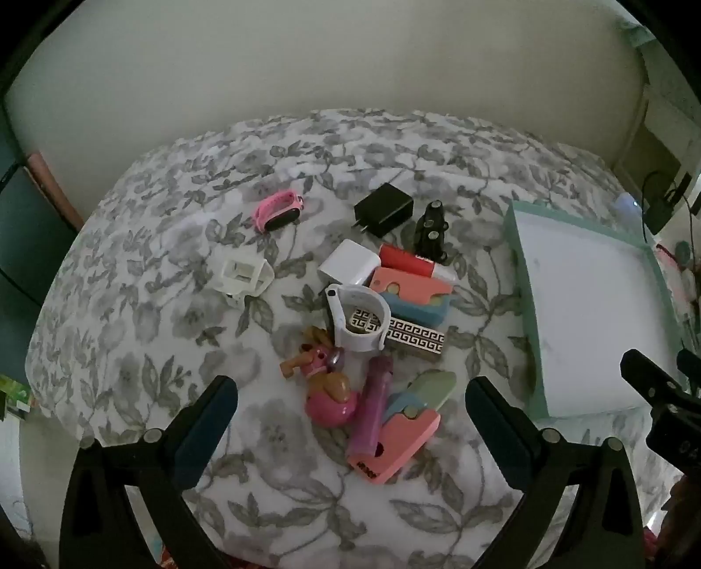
Prompt: Which is nearer to the camera, would you say: the spot at column 385, row 527 or the spot at column 389, row 238?
A: the spot at column 385, row 527 B: the spot at column 389, row 238
Response: A

Prompt: is the spot at column 355, row 360 more distant from the lens than the spot at column 175, row 210
A: No B: Yes
Response: A

Prompt: Distance of the spot at column 281, row 192 from the lens?
A: 325 mm B: 575 mm C: 184 mm
Response: A

Prompt: Determine whether the spot at column 133, row 187 is positioned at a distance of less than 280 mm from the camera.
A: Yes B: No
Response: B

Prompt: Work out how far the spot at column 284, row 516 is from the camera's viewpoint.
A: 95 mm B: 61 mm C: 149 mm
Response: C

Prompt: Quick check: how far is the spot at column 284, row 516 from the spot at column 281, row 192?
A: 350 mm B: 164 mm
Response: A

